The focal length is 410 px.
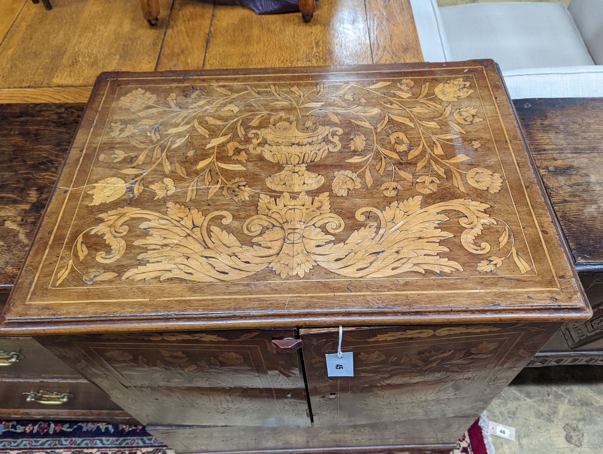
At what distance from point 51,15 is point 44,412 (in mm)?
1188

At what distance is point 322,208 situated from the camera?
2.35 feet

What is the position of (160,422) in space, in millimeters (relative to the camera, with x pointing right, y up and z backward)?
(-350, -485, -1027)

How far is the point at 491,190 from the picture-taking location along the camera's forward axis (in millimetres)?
723

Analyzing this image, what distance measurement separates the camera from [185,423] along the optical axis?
3.36 ft

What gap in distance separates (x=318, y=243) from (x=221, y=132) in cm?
34

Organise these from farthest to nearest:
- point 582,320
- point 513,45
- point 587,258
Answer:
point 513,45, point 587,258, point 582,320

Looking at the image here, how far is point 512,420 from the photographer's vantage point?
1271 mm

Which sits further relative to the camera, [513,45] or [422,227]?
[513,45]

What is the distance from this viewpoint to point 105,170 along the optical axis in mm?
784

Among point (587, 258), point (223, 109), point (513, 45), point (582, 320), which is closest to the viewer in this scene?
point (582, 320)

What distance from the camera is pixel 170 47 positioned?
1147 mm

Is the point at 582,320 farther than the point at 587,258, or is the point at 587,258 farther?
the point at 587,258

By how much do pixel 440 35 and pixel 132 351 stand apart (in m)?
1.14

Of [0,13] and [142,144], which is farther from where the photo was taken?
[0,13]

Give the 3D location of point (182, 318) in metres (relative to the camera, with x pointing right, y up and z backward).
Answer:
(-0.18, -0.14, -0.62)

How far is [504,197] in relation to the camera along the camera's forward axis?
2.34 ft

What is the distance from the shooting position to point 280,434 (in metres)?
1.10

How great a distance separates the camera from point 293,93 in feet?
2.97

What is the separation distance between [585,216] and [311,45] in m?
0.79

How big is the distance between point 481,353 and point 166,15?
4.08ft

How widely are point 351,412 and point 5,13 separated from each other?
4.98 ft

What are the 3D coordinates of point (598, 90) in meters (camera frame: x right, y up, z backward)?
(0.73, 0.34, -1.00)
